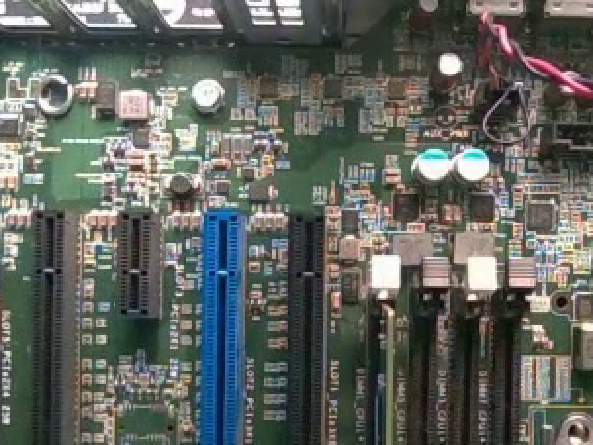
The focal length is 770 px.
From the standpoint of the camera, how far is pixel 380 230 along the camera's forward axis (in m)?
0.19

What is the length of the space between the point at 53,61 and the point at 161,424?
9.5 centimetres

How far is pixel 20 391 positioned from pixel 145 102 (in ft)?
0.26

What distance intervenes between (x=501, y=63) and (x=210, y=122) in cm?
7.5

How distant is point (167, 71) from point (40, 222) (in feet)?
0.16

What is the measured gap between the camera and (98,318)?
0.20 meters

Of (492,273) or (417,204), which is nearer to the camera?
(492,273)

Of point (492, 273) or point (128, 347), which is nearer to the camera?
point (492, 273)

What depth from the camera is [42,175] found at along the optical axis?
200mm

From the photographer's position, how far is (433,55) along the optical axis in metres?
0.20

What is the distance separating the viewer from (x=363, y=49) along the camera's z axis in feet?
0.65

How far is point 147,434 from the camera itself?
7.61 inches

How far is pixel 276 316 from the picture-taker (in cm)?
19.4

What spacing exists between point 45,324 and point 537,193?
126mm

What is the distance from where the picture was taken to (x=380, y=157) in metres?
0.20

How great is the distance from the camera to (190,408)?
0.634 feet

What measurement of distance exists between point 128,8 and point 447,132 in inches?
3.20

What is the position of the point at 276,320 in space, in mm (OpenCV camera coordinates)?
(-5, 25, 194)

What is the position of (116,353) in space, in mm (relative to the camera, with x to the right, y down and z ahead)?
(-45, 33, 195)

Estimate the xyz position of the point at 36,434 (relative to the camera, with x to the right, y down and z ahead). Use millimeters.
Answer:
(-63, 52, 189)
